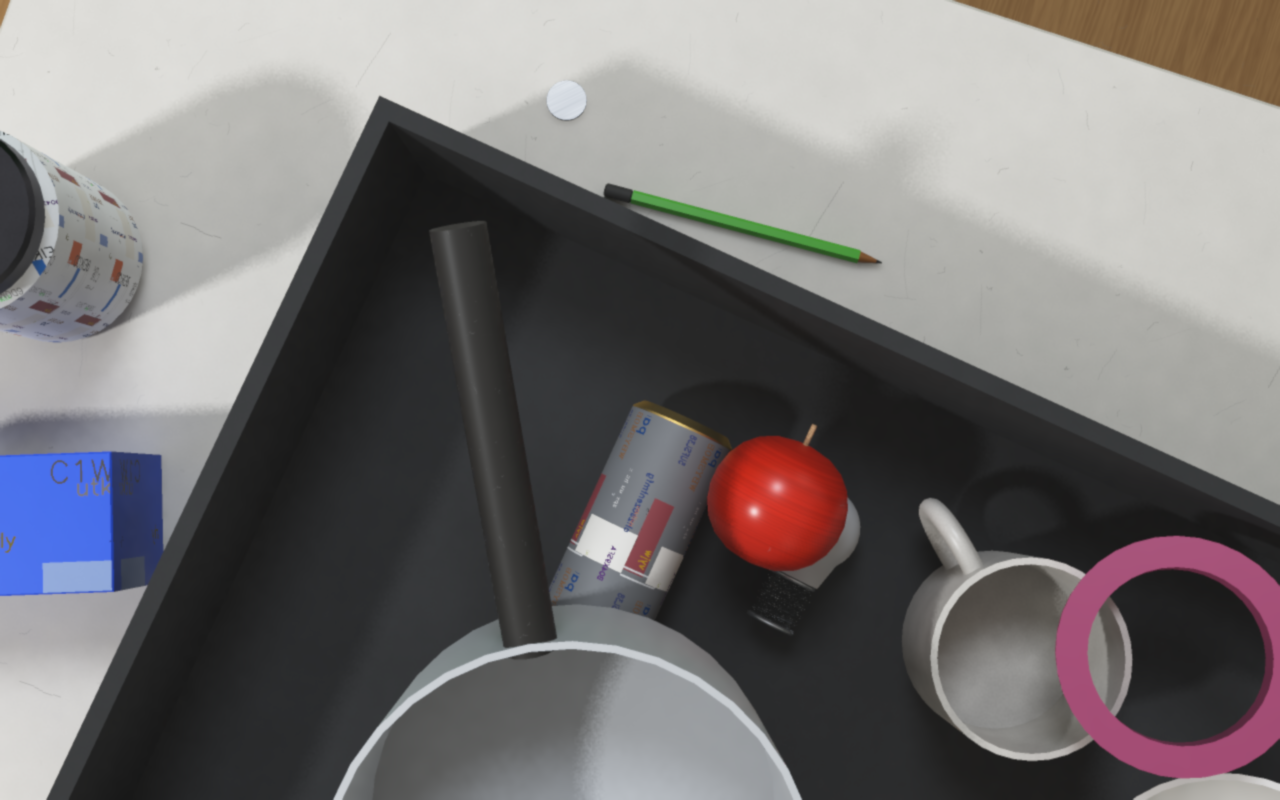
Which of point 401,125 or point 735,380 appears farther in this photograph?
point 735,380

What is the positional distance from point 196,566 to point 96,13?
0.304 meters

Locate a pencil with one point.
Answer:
(737, 224)

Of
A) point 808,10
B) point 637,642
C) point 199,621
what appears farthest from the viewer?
point 808,10

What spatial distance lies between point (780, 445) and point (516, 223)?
190 mm

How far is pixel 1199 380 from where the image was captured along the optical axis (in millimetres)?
810

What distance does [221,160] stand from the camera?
81.7 cm

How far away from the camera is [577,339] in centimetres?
80.9

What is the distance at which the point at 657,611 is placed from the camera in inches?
30.26

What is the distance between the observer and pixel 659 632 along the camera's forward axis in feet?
2.339

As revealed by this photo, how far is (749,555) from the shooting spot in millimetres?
720

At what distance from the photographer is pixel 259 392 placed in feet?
2.265

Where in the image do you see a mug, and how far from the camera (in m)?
(1004, 645), 0.796 m

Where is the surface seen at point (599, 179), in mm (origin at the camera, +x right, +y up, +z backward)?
(-21, 113, -816)

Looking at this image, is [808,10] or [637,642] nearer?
[637,642]

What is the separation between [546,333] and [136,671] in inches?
10.07

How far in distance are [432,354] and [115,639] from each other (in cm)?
21.4

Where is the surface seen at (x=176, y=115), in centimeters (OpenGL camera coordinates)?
(-23.7, 14.6, -81.9)

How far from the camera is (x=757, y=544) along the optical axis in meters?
0.712
